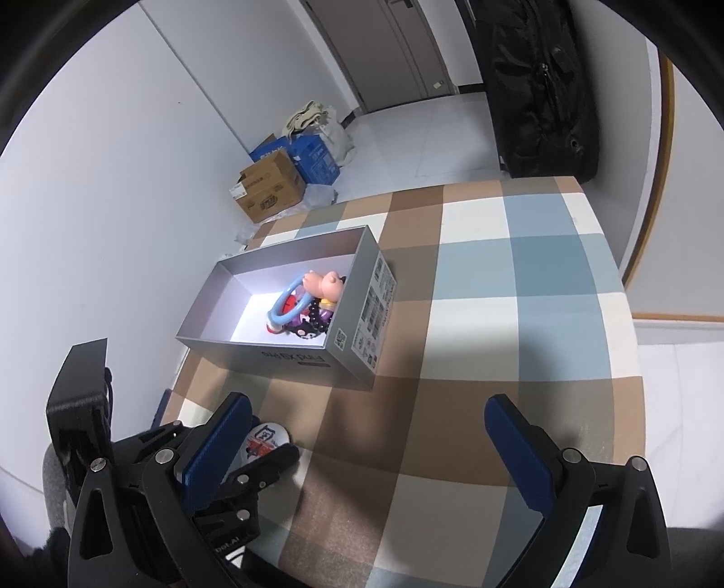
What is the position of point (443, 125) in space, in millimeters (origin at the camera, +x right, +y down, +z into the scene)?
(441, -1126, 1345)

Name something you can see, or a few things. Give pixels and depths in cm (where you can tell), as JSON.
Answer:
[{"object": "black bag", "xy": [538, 91]}, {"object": "box", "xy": [289, 358], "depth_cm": 16.3}]

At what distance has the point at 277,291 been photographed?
0.29 meters

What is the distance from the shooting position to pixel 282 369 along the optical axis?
190mm

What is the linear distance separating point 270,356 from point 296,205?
3.506 ft

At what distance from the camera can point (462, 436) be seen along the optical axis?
0.14 meters

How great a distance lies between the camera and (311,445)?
176mm

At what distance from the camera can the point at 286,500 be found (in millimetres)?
156

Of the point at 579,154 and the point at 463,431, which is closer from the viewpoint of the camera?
the point at 463,431

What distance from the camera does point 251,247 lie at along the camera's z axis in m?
0.38

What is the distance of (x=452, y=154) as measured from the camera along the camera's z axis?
111.4cm

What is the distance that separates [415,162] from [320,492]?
135.2 cm

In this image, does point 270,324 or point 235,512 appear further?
point 270,324

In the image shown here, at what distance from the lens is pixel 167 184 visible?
0.79 m

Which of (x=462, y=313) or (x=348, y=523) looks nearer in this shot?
(x=348, y=523)

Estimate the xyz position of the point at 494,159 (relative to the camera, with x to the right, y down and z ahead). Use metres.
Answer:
(0.534, -0.662, 0.976)

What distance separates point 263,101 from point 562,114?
1.57 meters

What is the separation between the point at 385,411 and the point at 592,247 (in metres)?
0.20
